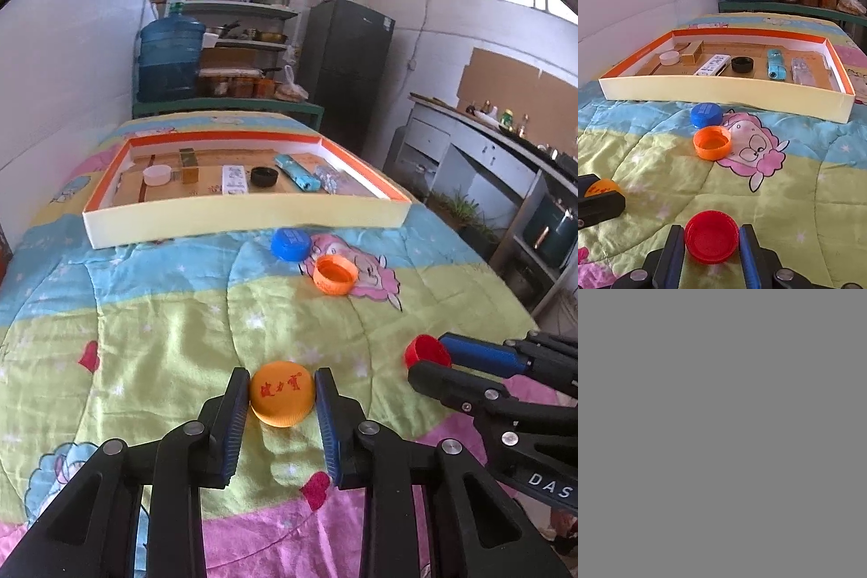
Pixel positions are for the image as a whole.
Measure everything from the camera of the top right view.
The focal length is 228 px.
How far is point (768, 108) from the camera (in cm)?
21.9
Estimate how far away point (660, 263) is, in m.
0.084
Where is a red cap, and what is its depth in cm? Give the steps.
Position in the image: (711, 241)
Endpoints: (711, 210), (711, 264)
Size in pixels = 264 - 210 = 54 px
Real size ~ 3.1 cm
Depth = focal length * real size / size in pixels = 228 * 3.1 / 54 = 13.1 cm
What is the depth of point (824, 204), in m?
0.144
